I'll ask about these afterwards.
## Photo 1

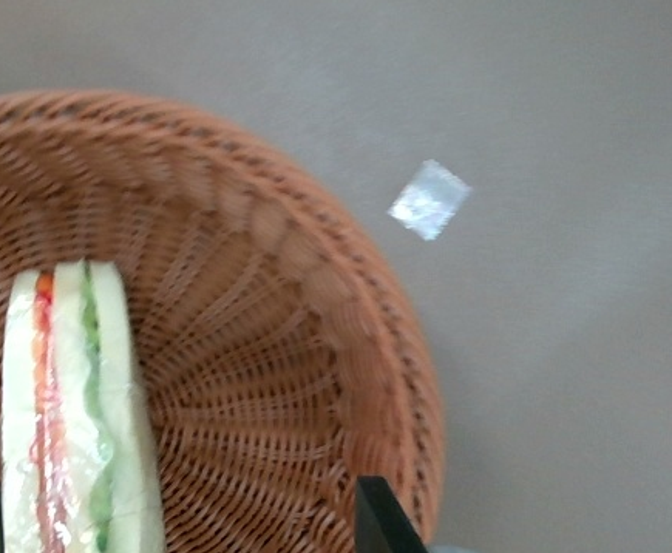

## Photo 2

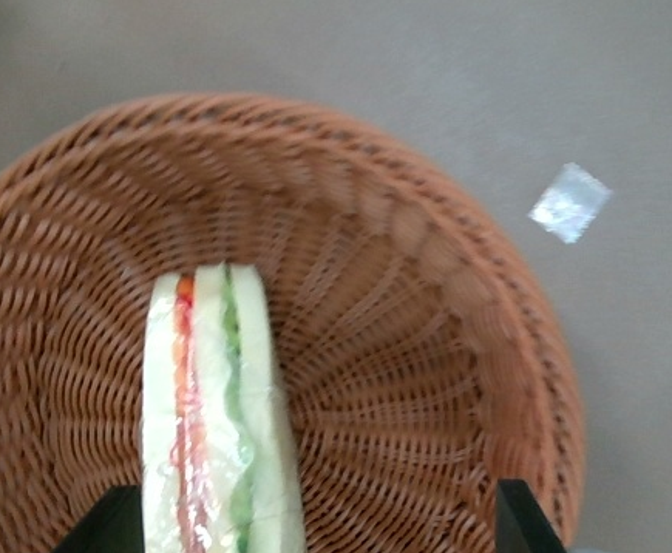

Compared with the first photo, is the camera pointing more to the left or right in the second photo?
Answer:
left
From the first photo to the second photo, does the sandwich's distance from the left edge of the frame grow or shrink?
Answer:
grow
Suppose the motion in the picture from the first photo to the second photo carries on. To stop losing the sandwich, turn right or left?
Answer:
right
